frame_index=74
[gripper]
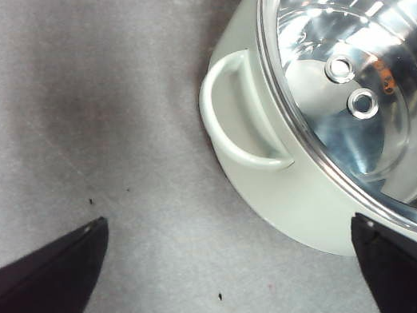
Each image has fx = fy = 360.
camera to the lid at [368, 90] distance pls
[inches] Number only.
13.8
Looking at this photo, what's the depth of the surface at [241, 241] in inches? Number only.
12.1
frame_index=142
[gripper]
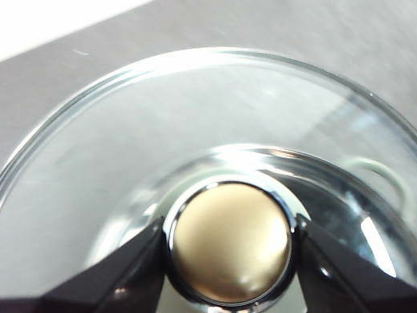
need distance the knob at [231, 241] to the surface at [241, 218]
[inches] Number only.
0.3
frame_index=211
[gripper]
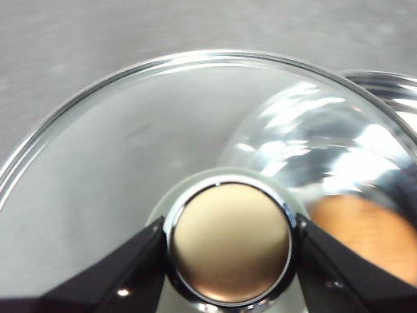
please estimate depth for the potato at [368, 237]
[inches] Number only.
9.3
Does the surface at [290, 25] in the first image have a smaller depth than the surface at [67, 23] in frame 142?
yes
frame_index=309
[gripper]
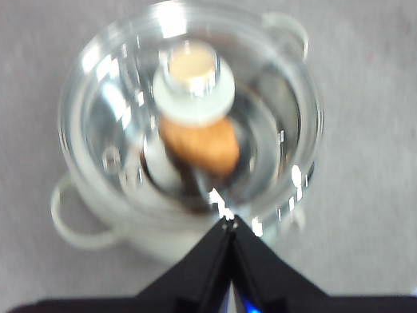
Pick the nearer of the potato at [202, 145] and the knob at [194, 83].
knob
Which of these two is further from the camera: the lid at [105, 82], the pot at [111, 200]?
lid
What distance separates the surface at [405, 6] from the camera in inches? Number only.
22.6
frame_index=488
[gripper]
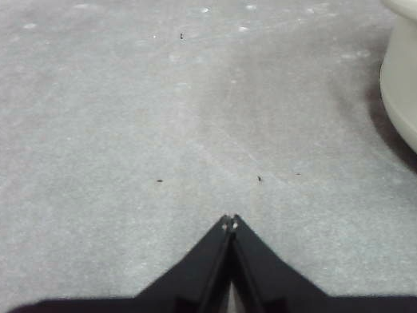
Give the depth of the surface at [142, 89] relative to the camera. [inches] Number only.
14.3
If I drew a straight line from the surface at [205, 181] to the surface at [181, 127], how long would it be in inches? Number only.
2.8
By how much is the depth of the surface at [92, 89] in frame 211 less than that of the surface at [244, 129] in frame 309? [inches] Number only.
10.4
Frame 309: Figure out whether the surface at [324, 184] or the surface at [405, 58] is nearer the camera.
surface at [324, 184]
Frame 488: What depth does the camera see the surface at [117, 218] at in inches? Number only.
9.6
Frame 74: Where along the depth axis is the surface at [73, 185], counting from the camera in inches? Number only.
11.4
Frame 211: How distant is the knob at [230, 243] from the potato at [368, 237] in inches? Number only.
6.4
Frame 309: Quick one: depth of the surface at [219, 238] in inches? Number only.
4.3
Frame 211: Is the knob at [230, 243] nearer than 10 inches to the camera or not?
yes
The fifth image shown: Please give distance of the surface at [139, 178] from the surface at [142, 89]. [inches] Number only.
4.9
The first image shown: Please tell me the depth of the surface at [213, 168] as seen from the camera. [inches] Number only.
12.6
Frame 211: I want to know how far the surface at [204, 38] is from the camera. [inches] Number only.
18.3
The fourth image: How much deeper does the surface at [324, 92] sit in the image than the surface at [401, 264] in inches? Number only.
3.8
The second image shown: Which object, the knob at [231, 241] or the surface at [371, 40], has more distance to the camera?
surface at [371, 40]
